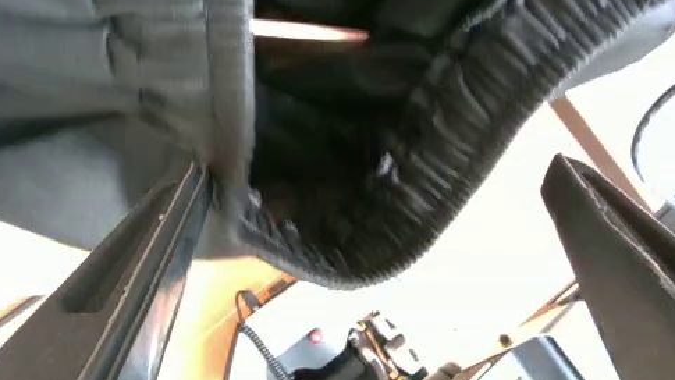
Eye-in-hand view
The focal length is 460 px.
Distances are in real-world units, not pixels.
Going straight from the spot at pixel 256,355 to the spot at pixel 313,363 covers 128 mm.
The camera sees the spot at pixel 313,363 at a depth of 1001 mm.
The spot at pixel 256,355 is more remote from the camera than the spot at pixel 557,319 by 592 mm.
Between the spot at pixel 589,334 and the spot at pixel 512,183, the distance is 1132 mm.
The distance between the lens and the spot at pixel 468,240 is 1402 mm.
Measured from the camera, the spot at pixel 512,183 is 1471 mm away.
The depth of the spot at pixel 540,362 is 418 mm.
The image puts the spot at pixel 589,334 at a depth of 405 mm.
